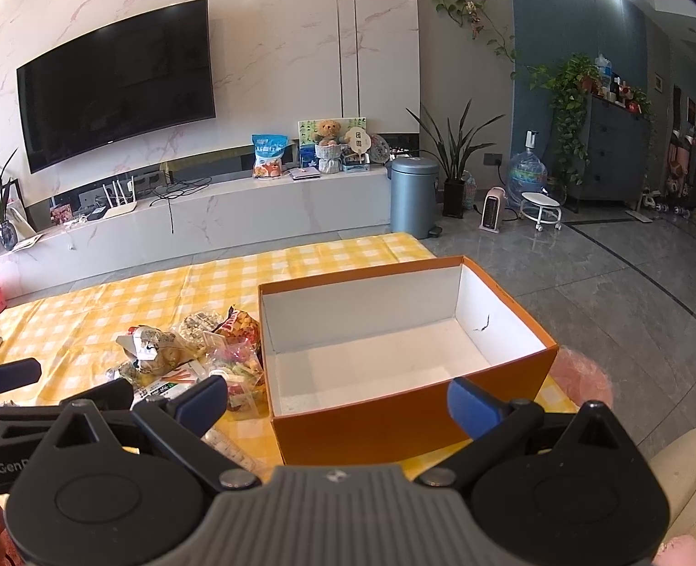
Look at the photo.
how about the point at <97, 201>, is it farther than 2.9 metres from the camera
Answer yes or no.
no

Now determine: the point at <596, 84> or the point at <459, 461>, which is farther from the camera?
the point at <596, 84>

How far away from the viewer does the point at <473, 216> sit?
approx. 2.02 metres

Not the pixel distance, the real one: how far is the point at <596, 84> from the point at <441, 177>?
approx. 1.55 metres

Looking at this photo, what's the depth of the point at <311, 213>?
approx. 1.75 metres

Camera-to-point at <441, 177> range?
approx. 2.00 metres

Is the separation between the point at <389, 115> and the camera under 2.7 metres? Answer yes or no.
yes

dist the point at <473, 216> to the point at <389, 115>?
approx. 0.79 metres

